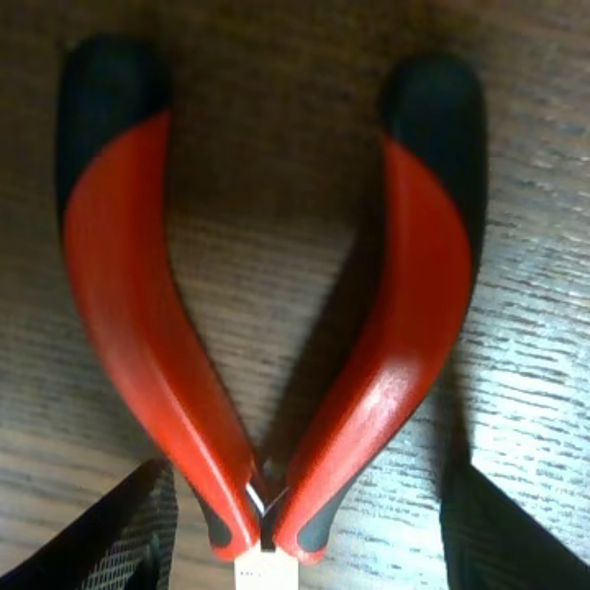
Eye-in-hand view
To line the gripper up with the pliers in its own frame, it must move 6 cm up.
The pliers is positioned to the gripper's left.
